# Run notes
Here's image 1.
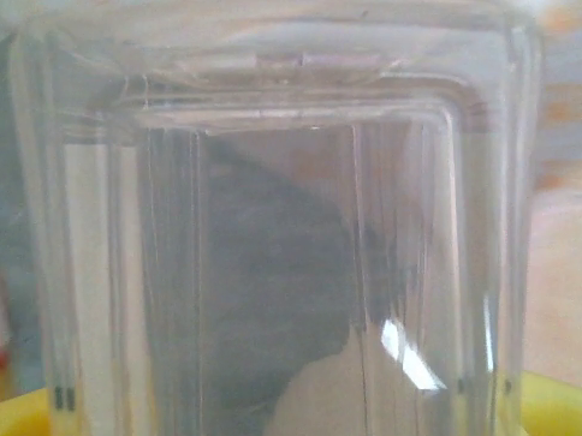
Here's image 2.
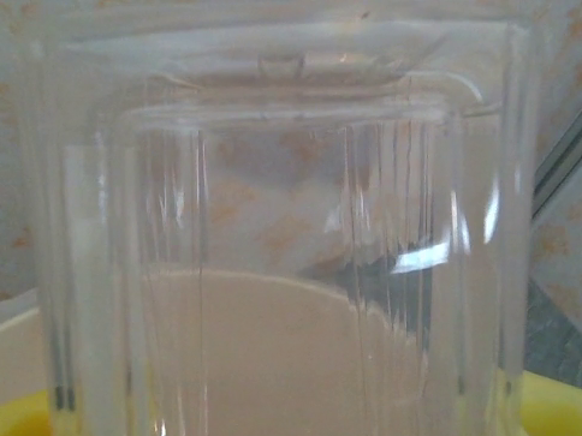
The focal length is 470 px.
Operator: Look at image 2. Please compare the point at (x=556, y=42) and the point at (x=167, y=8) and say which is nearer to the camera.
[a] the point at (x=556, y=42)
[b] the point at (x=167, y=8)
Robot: b
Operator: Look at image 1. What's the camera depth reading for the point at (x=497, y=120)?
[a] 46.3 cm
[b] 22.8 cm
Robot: a
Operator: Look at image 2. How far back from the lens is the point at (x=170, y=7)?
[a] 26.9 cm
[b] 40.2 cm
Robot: a
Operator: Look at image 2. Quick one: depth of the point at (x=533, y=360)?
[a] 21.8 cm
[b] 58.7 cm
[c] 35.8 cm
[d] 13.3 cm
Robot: b
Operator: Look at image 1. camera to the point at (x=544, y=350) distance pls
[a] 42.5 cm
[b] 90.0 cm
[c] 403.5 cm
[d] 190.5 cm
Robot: a
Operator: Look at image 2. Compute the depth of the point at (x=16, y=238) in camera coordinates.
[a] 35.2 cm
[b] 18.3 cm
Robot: a
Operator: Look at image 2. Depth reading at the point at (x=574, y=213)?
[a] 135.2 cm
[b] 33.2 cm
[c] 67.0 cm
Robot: c
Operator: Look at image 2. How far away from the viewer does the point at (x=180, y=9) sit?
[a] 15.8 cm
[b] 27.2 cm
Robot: b
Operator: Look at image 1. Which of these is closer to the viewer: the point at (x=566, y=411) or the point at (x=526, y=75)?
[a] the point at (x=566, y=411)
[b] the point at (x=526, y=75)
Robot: a
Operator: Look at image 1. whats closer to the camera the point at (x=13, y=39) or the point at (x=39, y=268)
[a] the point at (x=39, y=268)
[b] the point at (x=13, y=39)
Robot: a
